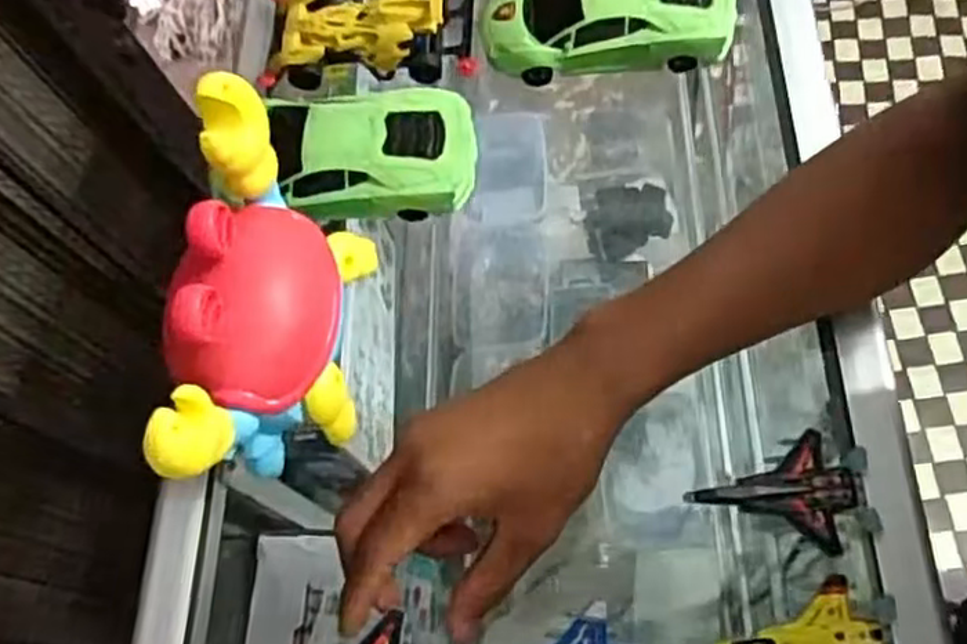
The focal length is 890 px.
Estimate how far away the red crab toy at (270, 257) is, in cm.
42.8
